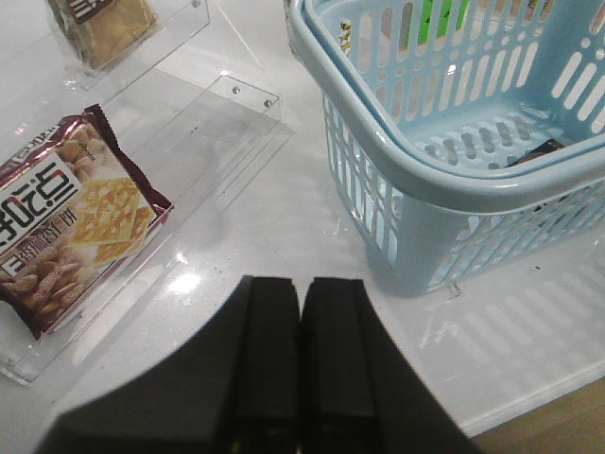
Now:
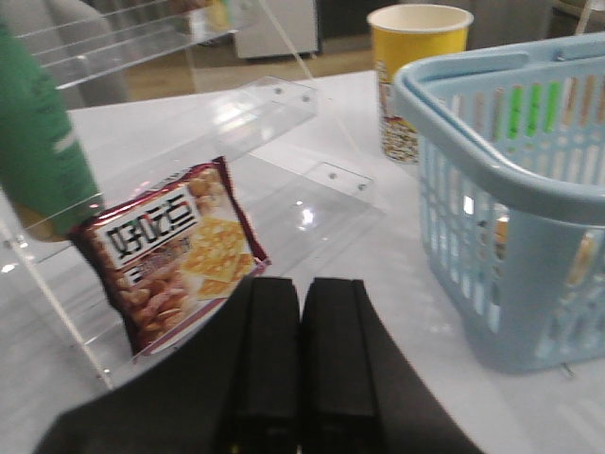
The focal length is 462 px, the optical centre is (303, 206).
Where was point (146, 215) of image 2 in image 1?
[14, 197]
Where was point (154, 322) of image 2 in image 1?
[50, 302]
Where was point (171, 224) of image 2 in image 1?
[47, 200]
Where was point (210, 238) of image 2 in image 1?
[97, 203]
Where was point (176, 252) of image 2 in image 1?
[59, 227]
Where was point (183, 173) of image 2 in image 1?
[51, 133]
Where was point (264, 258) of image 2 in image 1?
[167, 206]
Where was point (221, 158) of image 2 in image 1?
[94, 107]
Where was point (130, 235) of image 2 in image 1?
[0, 223]
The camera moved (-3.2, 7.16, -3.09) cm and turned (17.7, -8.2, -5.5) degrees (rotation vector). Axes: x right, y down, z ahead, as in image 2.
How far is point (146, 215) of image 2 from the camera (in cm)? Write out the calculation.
In image 1: (14, 197)
Lens distortion: small
Without the rotation = (14, 197) rotated by (-17.7, 8.2, 5.5) degrees = (87, 315)
Parallax in y = 315 - 215 = 100 px
Pixels from centre = 315 - 206 = 109 px
Depth = (focal length * move down - pixels from centre * move ahead) / parallax = (462 * 7.16 - 109 * (-3.09)) / 100 = (3307.92 - (-336.81)) / 100 = 3644.73 / 100 = 36.4 cm
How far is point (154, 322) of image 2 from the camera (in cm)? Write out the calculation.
In image 1: (50, 302)
Lens distortion: small
Without the rotation = (50, 302) rotated by (-17.7, 8.2, 5.5) degrees = (93, 429)
Parallax in y = 429 - 322 = 107 px
Pixels from centre = 429 - 206 = 223 px
Depth = (focal length * move down - pixels from centre * move ahead) / parallax = (462 * 7.16 - 223 * (-3.09)) / 107 = (3307.92 - (-689.07)) / 107 = 3996.99 / 107 = 37.4 cm
